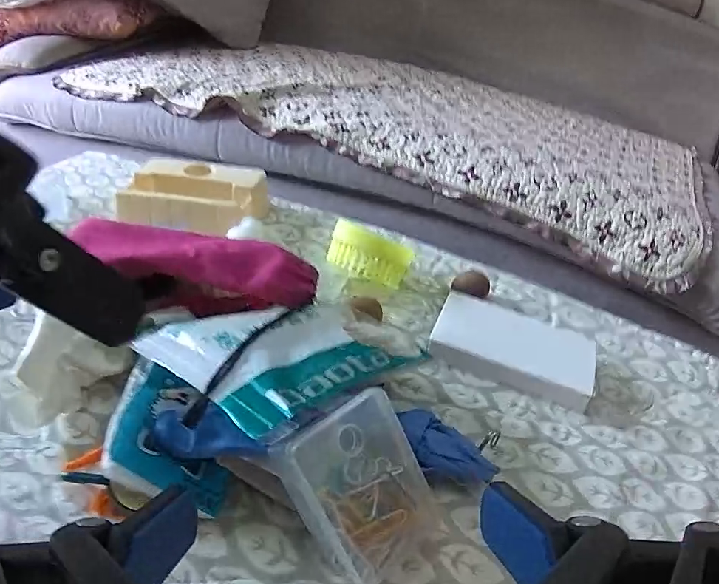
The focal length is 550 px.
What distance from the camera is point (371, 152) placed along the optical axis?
2.612 ft

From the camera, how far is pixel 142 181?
41.9 centimetres

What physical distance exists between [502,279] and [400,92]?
0.78 metres

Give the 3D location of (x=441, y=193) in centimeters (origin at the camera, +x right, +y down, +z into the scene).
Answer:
(11.7, -14.3, 78.1)

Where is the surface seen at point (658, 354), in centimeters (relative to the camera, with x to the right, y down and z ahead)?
(21.4, 3.8, 35.2)

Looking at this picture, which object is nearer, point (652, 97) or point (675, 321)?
point (675, 321)

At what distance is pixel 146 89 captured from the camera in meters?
0.92

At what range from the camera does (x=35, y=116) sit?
3.294 ft

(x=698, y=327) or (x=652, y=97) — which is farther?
(x=652, y=97)

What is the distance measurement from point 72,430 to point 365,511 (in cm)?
15.3

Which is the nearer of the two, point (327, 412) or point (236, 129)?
point (327, 412)

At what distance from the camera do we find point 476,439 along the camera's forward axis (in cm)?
27.0

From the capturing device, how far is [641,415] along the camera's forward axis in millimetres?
301

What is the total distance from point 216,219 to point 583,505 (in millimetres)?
304

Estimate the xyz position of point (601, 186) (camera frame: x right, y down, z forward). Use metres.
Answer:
(0.357, -0.165, 0.758)

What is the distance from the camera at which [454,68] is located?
4.474 feet

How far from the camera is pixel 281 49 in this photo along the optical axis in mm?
1300

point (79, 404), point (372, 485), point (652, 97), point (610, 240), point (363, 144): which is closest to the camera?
point (372, 485)

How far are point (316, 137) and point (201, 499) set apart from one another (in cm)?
68.8

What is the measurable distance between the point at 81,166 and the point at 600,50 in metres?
1.23

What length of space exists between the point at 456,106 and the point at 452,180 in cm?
33.9

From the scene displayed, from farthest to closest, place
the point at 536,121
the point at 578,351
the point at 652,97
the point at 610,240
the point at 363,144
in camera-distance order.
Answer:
1. the point at 652,97
2. the point at 536,121
3. the point at 363,144
4. the point at 610,240
5. the point at 578,351

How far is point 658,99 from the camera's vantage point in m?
1.19
